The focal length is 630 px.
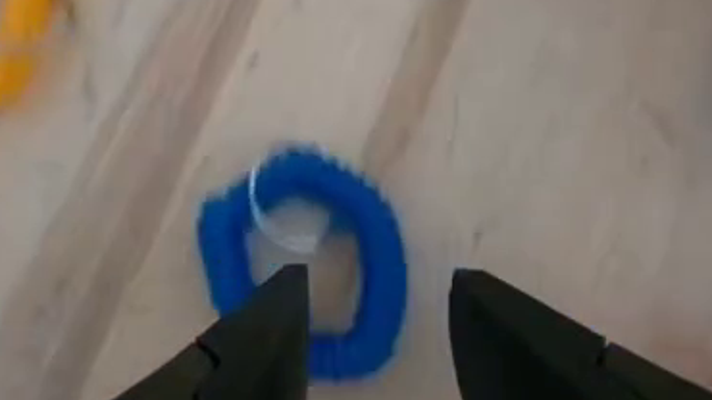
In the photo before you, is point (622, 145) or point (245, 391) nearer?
point (245, 391)

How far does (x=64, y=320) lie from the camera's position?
0.449 ft

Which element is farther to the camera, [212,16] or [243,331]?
[212,16]

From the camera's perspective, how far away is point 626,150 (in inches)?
6.06

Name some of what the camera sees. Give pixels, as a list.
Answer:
- blue coiled ring (305, 260)

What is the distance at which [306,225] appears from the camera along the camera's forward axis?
144 mm

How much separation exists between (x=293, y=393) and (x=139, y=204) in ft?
0.248

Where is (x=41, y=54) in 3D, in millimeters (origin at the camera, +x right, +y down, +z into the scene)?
(-76, -35, 144)

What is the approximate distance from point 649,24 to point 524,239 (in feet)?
0.211

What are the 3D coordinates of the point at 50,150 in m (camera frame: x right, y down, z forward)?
(-0.072, -0.012, 0.141)

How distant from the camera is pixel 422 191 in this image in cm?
14.8

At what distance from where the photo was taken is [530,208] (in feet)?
0.492

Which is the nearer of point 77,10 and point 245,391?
point 245,391

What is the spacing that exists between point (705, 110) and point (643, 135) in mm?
17

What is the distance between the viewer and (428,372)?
143 millimetres

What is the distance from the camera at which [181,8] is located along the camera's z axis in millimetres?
148

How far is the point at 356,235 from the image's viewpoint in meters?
0.137

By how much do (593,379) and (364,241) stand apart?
2.89 inches
